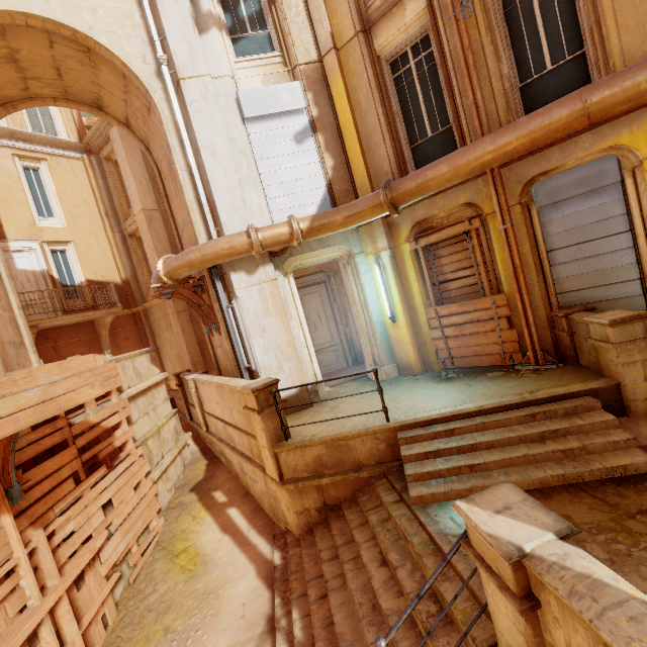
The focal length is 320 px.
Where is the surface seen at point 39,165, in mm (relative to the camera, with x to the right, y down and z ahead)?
(-13080, -7298, 14922)

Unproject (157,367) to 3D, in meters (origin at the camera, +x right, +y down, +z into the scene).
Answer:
(-5.31, 1.40, 10.32)

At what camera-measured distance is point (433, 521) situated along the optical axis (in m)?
4.09

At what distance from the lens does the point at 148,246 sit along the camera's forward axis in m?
14.9

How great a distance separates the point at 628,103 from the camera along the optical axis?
14.0ft

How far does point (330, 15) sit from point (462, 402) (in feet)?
29.7

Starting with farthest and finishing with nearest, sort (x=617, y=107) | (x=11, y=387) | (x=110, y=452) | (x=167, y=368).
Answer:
(x=167, y=368), (x=110, y=452), (x=617, y=107), (x=11, y=387)

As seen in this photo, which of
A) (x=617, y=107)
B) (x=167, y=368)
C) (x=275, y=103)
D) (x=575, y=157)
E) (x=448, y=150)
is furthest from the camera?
(x=167, y=368)

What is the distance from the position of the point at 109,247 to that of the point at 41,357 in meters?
6.10

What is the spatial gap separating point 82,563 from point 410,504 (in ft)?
16.9

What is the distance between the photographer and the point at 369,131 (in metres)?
7.60

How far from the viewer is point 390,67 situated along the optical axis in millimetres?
7414

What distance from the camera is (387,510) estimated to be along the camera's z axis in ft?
15.9

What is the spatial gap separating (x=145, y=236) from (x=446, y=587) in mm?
16400

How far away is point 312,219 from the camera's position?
7074 millimetres

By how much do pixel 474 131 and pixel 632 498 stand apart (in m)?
6.32

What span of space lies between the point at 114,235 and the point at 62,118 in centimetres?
590

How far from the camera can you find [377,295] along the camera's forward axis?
8148 millimetres

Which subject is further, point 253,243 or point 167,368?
point 167,368

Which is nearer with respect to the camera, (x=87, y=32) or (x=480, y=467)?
(x=480, y=467)

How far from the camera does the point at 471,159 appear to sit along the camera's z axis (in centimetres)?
542

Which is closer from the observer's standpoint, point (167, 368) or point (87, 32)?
point (87, 32)

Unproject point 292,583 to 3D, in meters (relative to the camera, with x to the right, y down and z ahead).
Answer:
(-0.50, 4.22, 5.25)
